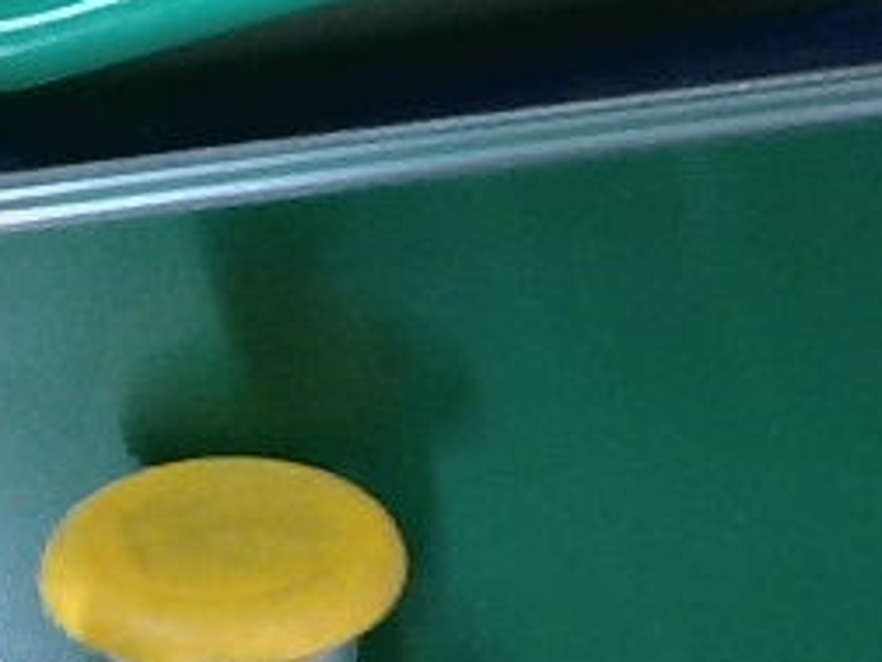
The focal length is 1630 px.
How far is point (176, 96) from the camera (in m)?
0.249
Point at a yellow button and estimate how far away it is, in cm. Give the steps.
Location: (218, 569)
Opposite edges: (43, 569), (404, 569)
Apparent size = 404 - 43 = 361 px
Actual size ≈ 3.9 cm
Depth = focal length * actual size / apparent size = 1630 * 3.9 / 361 = 17.6 cm
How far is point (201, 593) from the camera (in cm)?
16.9
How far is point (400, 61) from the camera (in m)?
0.247
